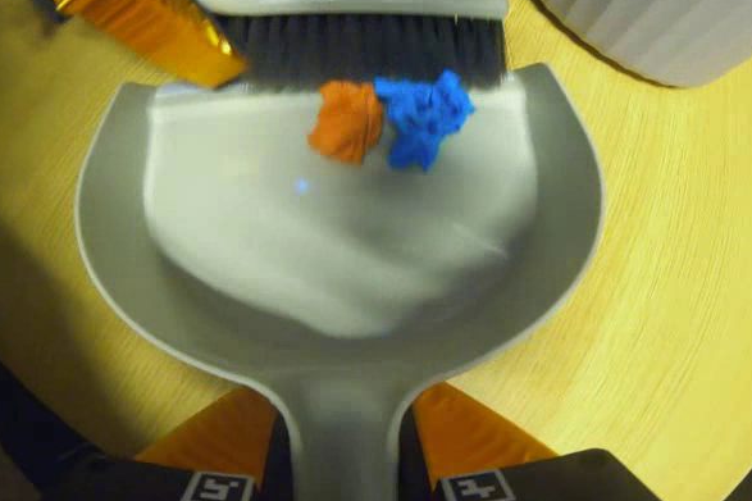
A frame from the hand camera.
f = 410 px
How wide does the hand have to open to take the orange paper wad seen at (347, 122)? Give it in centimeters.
My estimate is 3.0 centimeters.

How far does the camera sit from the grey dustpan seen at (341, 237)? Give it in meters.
Looks like 0.176 meters.

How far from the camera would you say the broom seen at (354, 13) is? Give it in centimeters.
Maybe 16.7 centimeters.

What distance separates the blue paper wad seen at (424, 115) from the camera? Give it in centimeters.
I'd say 18.0 centimeters.

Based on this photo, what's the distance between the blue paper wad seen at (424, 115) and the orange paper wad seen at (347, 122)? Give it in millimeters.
About 35 millimeters, straight-line.

